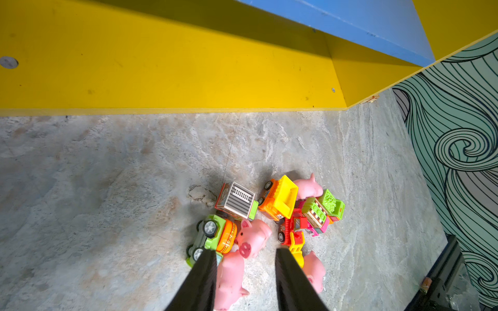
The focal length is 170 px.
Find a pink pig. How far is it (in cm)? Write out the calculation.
Pixel: (255, 232)
Opposite edges: (239, 232), (265, 245)
Span in pixels = sqrt((265 - 239)^2 + (245 - 232)^2) = 29 px
Physical span: about 3.0 cm
Distance from the camera = focal length * physical span / span in pixels = 170 * 3.0 / 29 = 17.6 cm
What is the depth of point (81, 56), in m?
0.16
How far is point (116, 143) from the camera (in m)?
0.17
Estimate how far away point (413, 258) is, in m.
0.38
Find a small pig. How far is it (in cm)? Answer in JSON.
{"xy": [313, 269], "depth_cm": 21.2}
